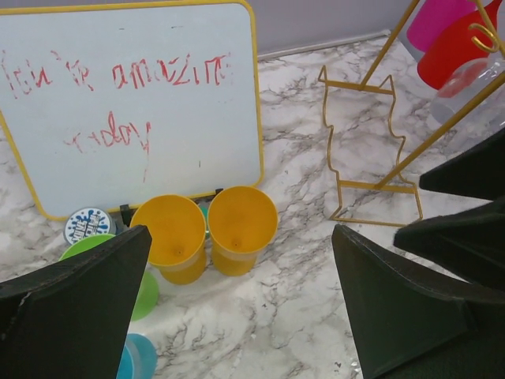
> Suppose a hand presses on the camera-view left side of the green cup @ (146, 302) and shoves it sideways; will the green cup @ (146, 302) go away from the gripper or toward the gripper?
toward the gripper
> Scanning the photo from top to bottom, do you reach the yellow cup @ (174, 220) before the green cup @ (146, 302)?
yes
